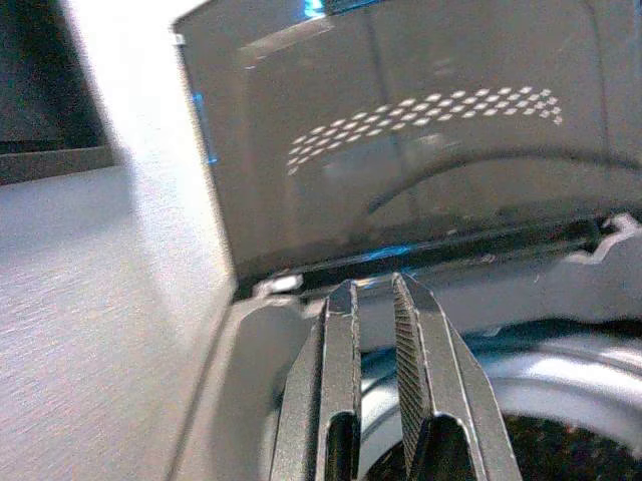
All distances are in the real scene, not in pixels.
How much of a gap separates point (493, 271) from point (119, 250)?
482mm

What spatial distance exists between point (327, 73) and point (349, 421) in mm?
352

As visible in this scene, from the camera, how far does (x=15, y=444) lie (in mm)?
356

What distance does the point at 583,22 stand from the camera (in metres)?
0.349

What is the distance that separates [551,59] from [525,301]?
22.5cm

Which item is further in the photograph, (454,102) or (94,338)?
(94,338)

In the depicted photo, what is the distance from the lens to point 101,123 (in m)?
0.543

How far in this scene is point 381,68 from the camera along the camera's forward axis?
36.8 centimetres

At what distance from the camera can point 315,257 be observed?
1.390 ft

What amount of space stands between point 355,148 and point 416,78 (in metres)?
0.083

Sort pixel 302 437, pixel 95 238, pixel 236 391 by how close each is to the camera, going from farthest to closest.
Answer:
pixel 95 238 > pixel 236 391 > pixel 302 437

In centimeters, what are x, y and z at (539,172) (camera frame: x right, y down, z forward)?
(20.8, -6.9, 39.3)

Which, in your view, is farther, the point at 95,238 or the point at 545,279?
the point at 95,238

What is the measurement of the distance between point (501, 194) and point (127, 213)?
49.9 centimetres

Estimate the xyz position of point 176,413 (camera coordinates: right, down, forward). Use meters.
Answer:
(-0.106, 0.121, 0.289)

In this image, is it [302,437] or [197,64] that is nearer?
[302,437]

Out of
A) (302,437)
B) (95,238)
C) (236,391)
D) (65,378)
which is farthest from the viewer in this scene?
(95,238)

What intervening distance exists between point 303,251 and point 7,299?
0.286 metres

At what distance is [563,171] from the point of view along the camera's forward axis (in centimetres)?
39.0

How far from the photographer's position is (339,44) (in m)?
0.364

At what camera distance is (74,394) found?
0.438 m

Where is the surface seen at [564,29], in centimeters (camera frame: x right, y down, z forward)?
(20.9, -18.8, 35.2)

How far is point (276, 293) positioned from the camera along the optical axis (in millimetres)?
417
